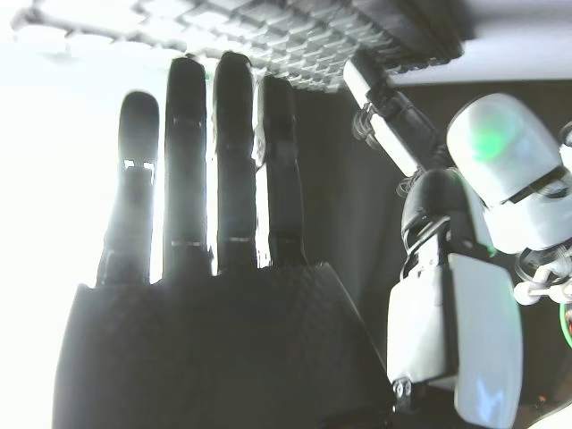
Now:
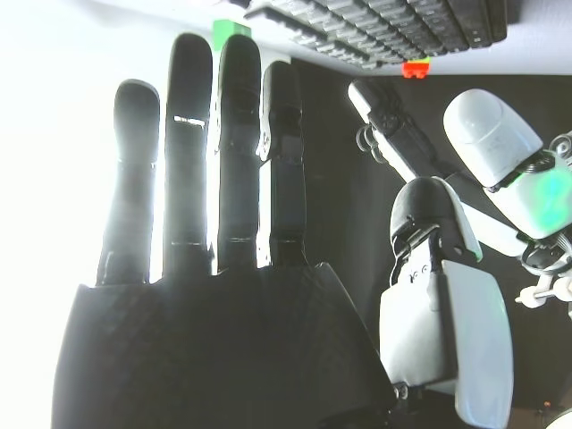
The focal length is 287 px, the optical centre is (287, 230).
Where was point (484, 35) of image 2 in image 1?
[439, 54]
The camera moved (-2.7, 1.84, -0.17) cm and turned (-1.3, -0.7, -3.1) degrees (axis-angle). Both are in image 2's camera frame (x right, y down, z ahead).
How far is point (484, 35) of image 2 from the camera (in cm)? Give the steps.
Match in image 1: (439, 54)
Lens distortion: too large to triangulate
Estimated depth ≈ 20.6 cm
